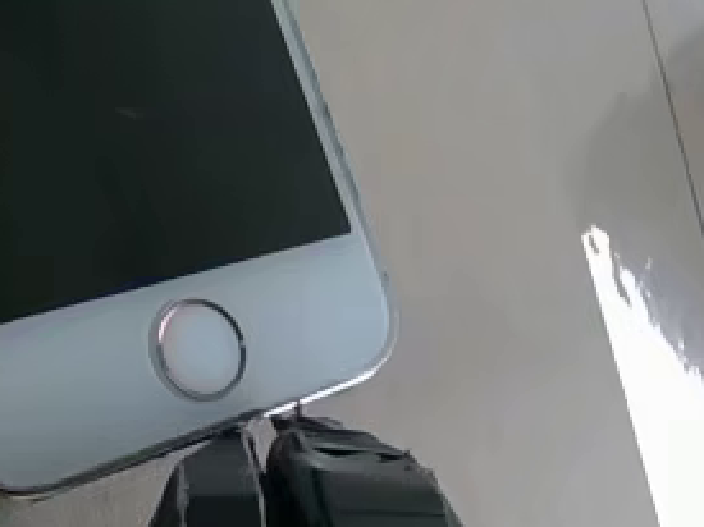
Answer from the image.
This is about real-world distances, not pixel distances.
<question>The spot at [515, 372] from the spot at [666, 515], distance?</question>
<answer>42 mm</answer>
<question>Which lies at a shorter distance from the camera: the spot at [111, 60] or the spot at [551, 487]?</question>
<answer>the spot at [111, 60]</answer>
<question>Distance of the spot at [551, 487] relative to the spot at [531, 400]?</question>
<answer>14 mm</answer>
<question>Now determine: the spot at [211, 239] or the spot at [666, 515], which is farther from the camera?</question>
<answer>the spot at [666, 515]</answer>
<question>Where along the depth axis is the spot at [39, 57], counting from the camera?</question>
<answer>98 mm</answer>
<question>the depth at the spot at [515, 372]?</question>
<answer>157 mm</answer>
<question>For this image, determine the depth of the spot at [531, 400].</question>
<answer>158 mm</answer>
